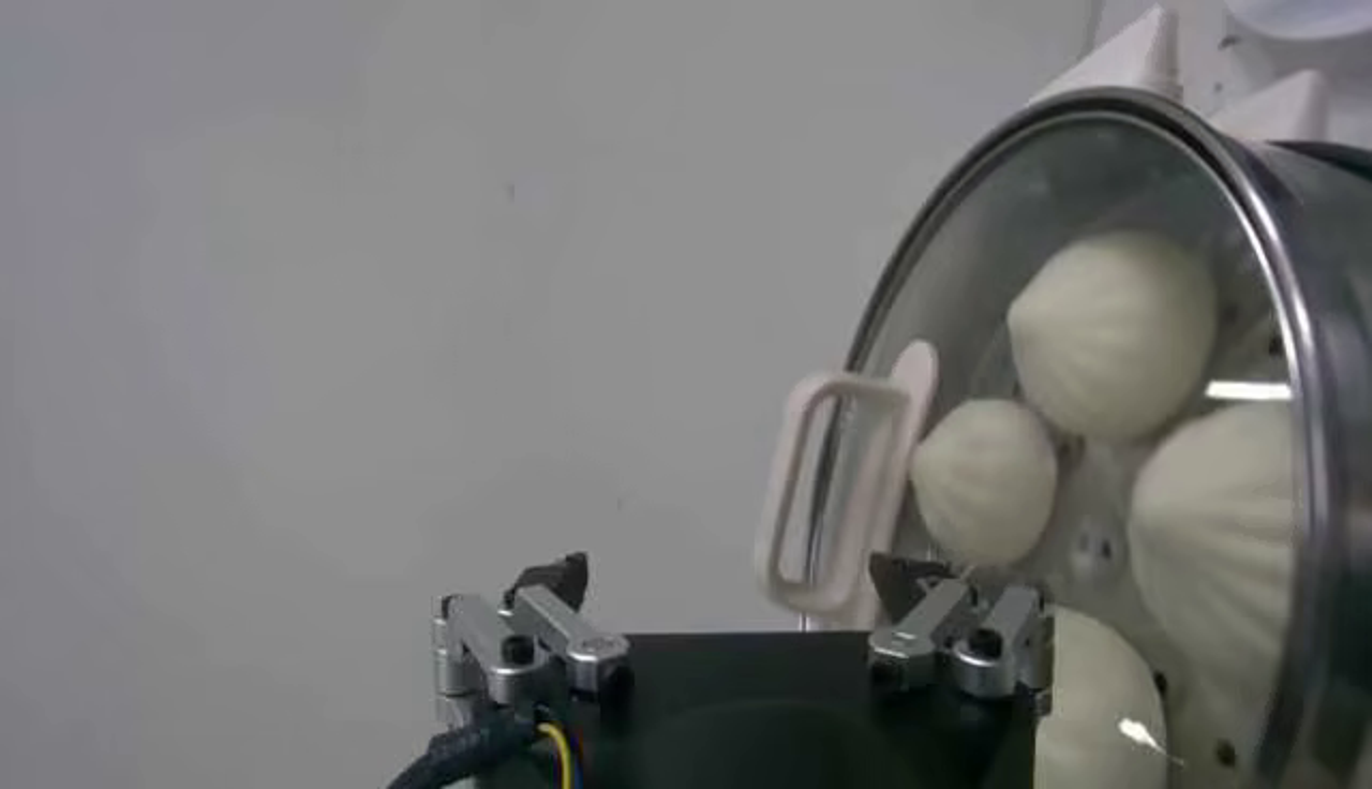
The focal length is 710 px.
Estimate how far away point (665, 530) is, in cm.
58.2
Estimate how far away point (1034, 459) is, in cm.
30.6
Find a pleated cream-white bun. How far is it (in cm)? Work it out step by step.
Pixel: (1111, 311)
Endpoints: (1111, 234), (1111, 438)
Size in the image = 438 - 234 = 204 px
Actual size ~ 7.6 cm
Depth = focal length * actual size / size in the image = 710 * 7.6 / 204 = 26.5 cm
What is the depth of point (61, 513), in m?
0.523
